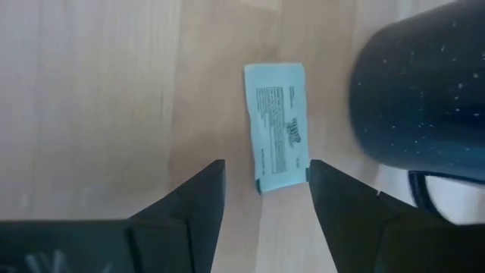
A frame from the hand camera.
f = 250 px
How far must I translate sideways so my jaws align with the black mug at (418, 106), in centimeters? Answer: right 6.8 cm
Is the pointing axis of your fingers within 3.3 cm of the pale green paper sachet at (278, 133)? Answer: yes
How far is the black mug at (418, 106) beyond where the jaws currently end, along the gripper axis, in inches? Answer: roughly 0.5 in
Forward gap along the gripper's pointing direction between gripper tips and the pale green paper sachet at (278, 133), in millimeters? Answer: roughly 24 mm
